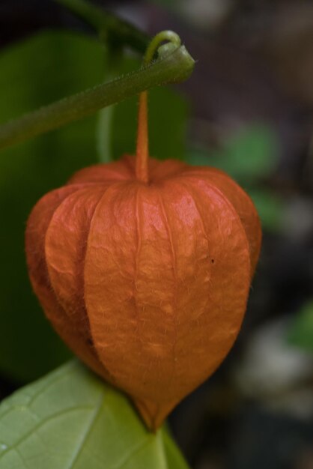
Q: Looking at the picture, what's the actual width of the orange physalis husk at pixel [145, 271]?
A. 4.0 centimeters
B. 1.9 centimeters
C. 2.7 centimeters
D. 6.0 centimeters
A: A. 4.0 centimeters
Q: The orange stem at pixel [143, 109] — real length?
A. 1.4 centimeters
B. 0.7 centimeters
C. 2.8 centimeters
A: C. 2.8 centimeters
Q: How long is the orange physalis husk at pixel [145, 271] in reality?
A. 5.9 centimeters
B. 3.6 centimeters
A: A. 5.9 centimeters
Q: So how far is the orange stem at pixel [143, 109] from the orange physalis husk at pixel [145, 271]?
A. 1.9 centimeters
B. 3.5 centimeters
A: B. 3.5 centimeters
